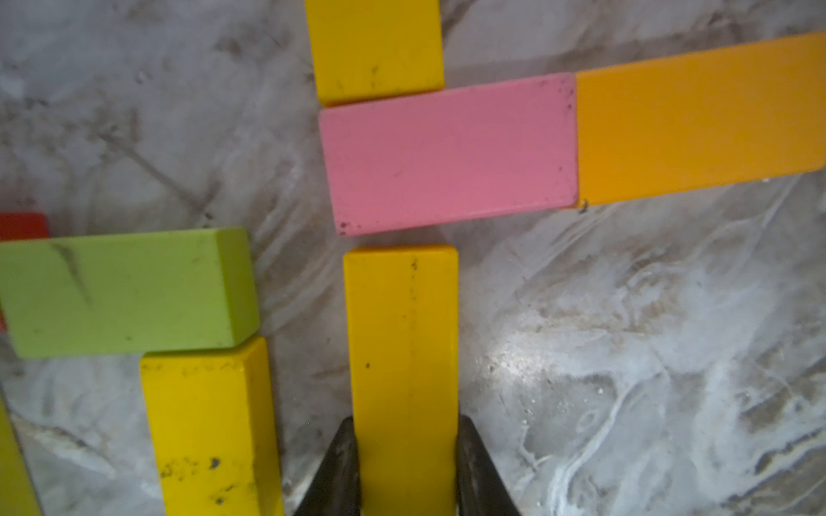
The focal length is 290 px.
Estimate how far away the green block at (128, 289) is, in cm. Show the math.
True size ≈ 3.0 cm
Edge pixels: (125, 234), (132, 353)
Apparent size = sqrt((132 - 125)^2 + (353 - 234)^2) = 119 px
Depth = focal length * true size / apparent size = 290 * 3.0 / 119 = 7.3 cm
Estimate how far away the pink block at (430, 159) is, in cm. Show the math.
True size ≈ 5.9 cm
Edge pixels: (327, 175), (576, 138)
Apparent size = sqrt((576 - 327)^2 + (175 - 138)^2) = 252 px
Depth = focal length * true size / apparent size = 290 * 5.9 / 252 = 6.8 cm
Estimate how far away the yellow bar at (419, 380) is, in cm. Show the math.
True size ≈ 2.8 cm
Edge pixels: (351, 381), (457, 380)
Apparent size = sqrt((457 - 351)^2 + (381 - 380)^2) = 106 px
Depth = focal length * true size / apparent size = 290 * 2.8 / 106 = 7.7 cm
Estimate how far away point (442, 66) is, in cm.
6.6
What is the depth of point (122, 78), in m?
0.080
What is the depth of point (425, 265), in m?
0.072
